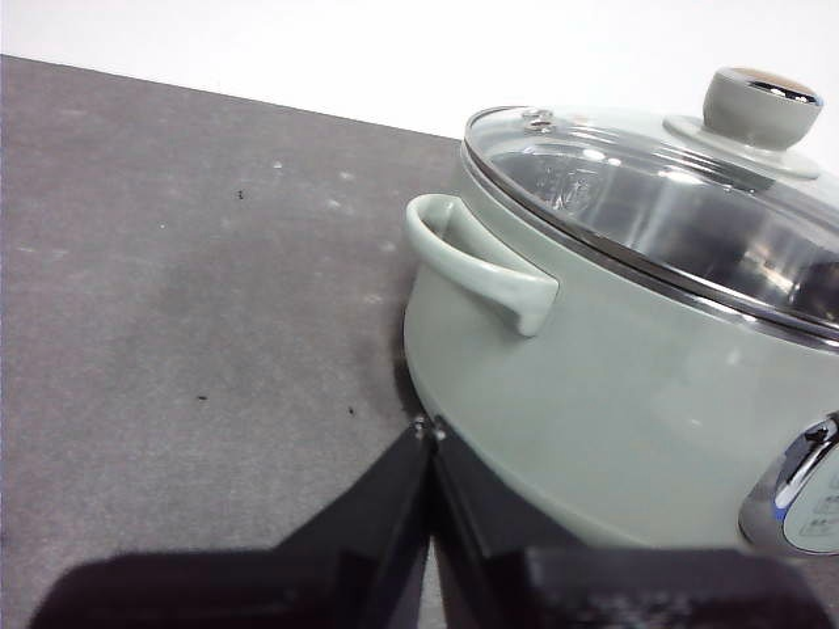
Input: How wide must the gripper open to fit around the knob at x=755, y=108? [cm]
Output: 3.0
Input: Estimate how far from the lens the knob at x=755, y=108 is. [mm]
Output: 250
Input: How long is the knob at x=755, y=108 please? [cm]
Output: 4.5
